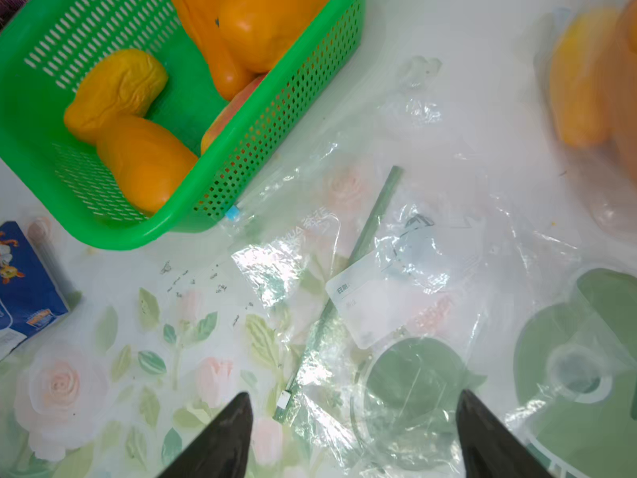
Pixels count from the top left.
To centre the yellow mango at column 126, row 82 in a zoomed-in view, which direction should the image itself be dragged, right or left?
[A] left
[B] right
B
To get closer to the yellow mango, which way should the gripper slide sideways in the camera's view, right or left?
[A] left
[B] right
A
